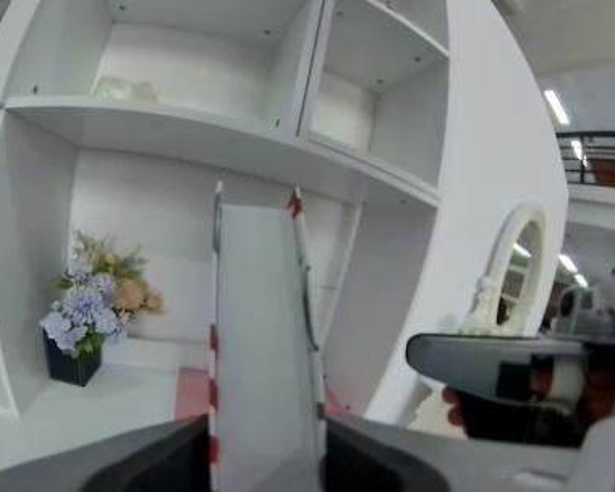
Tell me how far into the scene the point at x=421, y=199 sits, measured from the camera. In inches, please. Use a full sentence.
The point at x=421, y=199 sits 16.6 in from the camera.
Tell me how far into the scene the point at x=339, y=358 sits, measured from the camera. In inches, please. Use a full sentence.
The point at x=339, y=358 sits 23.0 in from the camera.
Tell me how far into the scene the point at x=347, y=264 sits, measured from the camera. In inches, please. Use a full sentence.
The point at x=347, y=264 sits 25.6 in from the camera.
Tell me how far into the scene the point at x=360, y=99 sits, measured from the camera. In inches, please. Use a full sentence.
The point at x=360, y=99 sits 24.0 in from the camera.
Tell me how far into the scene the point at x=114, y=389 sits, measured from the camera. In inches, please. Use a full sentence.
The point at x=114, y=389 sits 13.2 in from the camera.
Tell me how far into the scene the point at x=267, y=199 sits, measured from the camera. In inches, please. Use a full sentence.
The point at x=267, y=199 sits 21.7 in from the camera.
